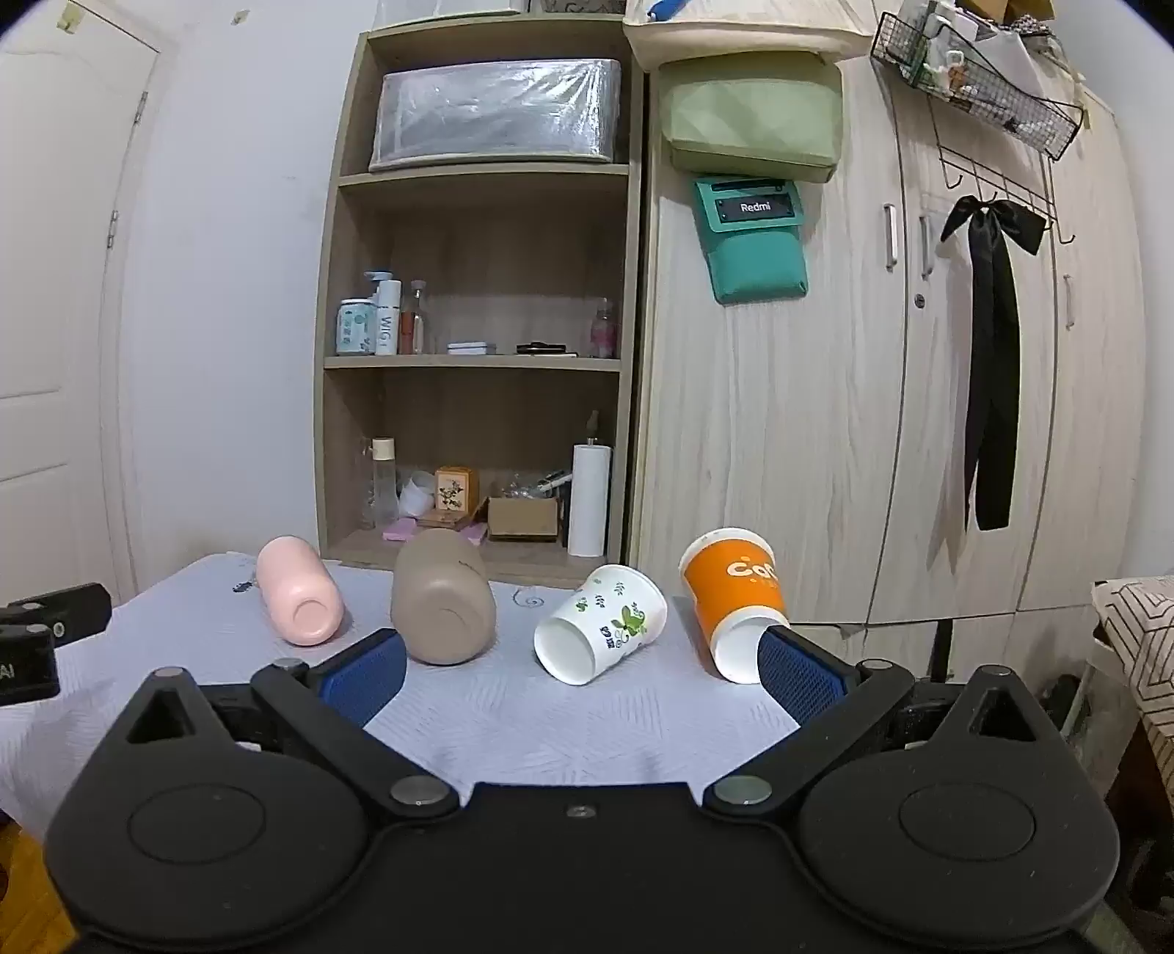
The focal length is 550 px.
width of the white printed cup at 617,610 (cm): 6
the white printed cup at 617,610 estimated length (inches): 4
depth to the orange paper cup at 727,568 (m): 0.42
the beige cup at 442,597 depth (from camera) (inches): 14
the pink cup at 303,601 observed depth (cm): 36
